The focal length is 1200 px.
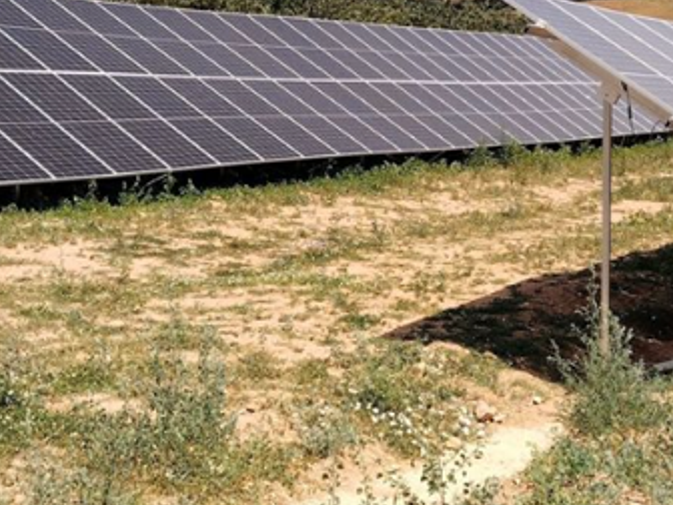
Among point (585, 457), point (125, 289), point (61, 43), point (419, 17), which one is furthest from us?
point (419, 17)

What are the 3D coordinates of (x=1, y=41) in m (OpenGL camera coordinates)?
(-6.36, 4.01, -22.66)

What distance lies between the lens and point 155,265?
16.0 m

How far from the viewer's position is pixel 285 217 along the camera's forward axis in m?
20.3

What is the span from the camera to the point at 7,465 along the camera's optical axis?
8.62m

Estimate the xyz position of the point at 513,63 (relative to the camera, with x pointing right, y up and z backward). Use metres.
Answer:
(5.56, 5.94, -37.45)

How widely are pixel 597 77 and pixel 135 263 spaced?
24.9 feet

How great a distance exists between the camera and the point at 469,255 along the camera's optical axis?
17205mm

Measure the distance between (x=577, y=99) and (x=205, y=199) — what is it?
18.1 meters

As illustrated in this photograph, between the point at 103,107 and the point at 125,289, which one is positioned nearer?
the point at 125,289

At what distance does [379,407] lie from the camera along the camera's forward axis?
1008 centimetres

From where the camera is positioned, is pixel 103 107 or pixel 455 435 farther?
pixel 103 107

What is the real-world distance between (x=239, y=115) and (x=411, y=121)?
205 inches

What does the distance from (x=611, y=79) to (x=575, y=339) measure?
3234mm

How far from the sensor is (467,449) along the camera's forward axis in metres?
9.48

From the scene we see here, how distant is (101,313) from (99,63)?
1163cm

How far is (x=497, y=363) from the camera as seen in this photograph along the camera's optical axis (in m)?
11.5

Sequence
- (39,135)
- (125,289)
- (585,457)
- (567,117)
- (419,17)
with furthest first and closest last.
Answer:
(419,17) > (567,117) > (39,135) > (125,289) > (585,457)

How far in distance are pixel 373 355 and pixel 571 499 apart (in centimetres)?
357

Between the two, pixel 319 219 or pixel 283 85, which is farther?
pixel 283 85

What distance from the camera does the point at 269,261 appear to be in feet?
54.6

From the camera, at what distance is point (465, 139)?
28.0 metres

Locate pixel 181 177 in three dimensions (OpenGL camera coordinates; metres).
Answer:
(-2.81, 1.36, -21.71)
